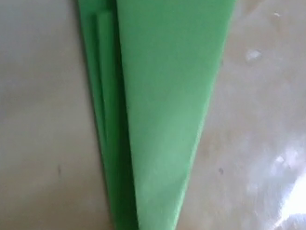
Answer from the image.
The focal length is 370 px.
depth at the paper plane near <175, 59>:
0.092 metres
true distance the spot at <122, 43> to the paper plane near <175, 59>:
0.016 metres
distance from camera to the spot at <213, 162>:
0.113 metres
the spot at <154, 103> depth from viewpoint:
0.090 metres
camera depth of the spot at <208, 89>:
0.101 metres
